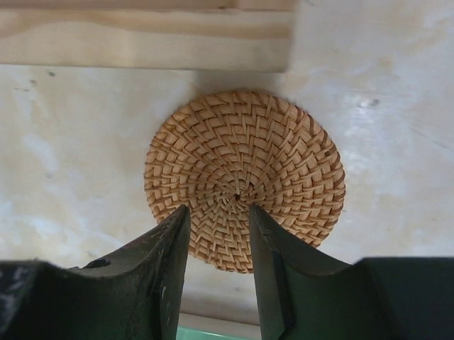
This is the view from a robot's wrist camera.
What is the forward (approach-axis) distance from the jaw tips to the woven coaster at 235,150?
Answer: Approximately 1.8 cm
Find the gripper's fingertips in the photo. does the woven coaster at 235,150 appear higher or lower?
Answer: Higher
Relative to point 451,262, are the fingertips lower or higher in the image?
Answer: Higher
